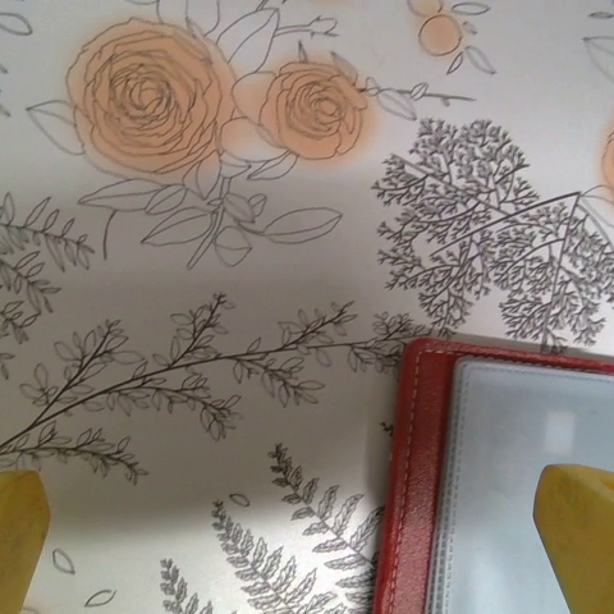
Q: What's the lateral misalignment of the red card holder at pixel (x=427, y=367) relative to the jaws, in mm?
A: 34 right
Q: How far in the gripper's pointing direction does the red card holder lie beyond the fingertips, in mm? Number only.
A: 37
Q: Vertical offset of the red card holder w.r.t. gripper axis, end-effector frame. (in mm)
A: 4 up
